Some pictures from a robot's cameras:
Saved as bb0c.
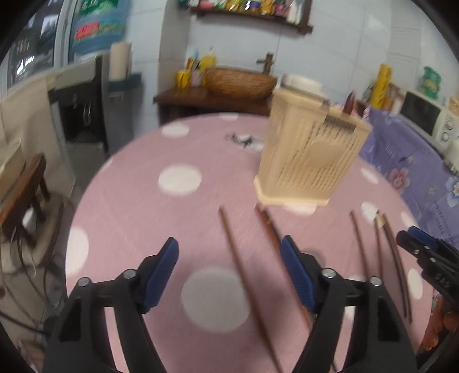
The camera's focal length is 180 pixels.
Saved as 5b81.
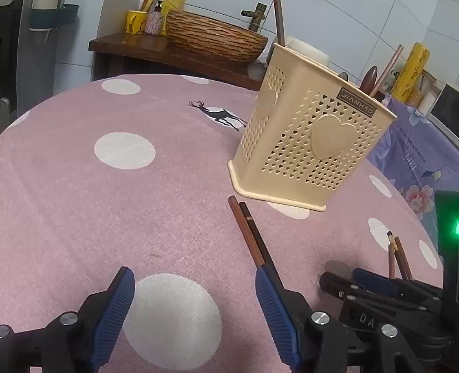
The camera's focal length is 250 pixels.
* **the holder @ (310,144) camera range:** 0.236 m
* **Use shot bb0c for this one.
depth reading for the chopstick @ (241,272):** 0.176 m
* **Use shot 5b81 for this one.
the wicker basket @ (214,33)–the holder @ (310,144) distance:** 0.639 m
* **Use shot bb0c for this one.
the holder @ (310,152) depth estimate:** 0.200 m
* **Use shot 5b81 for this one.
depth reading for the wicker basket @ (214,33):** 0.683 m
